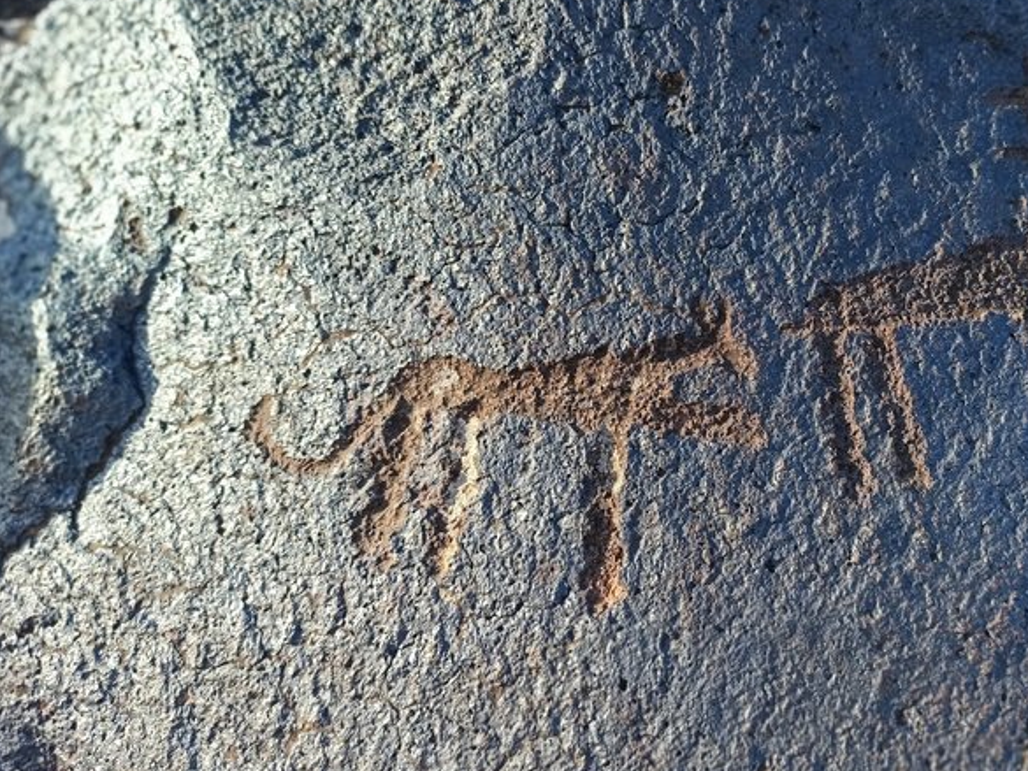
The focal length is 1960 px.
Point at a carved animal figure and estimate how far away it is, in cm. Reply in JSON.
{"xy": [547, 399], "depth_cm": 66.2}
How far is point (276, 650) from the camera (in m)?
0.650
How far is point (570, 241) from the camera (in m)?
0.673
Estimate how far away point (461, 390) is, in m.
0.664
